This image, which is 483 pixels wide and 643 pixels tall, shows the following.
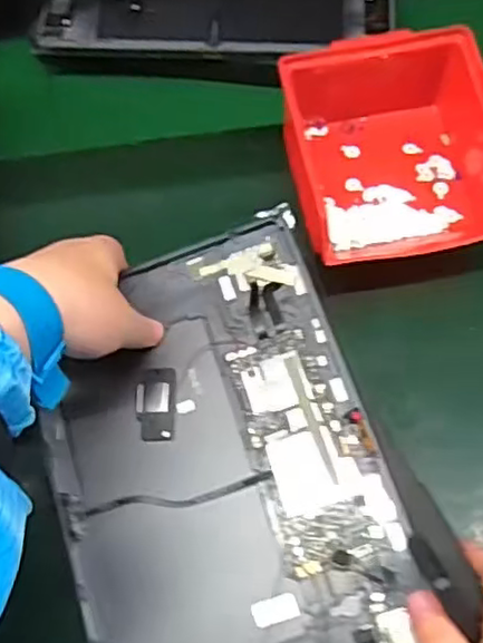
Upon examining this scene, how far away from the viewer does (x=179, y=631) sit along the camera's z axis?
1.122ft

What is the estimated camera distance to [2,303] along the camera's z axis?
0.971 feet

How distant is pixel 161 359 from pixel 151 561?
0.109 metres

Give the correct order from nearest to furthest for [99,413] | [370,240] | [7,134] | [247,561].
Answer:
1. [247,561]
2. [99,413]
3. [370,240]
4. [7,134]

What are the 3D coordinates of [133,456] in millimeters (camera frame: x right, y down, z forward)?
(-58, 72, 379)

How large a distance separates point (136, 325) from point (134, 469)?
0.077 metres

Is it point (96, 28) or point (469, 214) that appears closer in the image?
point (469, 214)

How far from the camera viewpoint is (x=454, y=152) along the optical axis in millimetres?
490

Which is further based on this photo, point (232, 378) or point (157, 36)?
point (157, 36)

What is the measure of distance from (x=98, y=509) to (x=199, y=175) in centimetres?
22.5

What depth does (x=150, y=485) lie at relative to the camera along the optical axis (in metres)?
0.374

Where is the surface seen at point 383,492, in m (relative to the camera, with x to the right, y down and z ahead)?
(0.070, 0.085, 0.350)

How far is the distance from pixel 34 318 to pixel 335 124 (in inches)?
11.08

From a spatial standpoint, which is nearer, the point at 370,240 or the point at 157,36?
the point at 370,240

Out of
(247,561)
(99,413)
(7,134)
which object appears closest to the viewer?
(247,561)

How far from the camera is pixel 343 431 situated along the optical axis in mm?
366

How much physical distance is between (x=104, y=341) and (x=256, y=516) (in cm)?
11.7

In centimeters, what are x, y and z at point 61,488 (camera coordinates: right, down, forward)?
(-9.6, 8.9, 37.5)

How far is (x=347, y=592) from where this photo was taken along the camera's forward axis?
0.335 metres

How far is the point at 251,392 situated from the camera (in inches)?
15.05

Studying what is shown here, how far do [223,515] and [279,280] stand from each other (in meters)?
0.134

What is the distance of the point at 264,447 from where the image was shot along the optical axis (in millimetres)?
370

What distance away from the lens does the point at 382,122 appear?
1.644ft
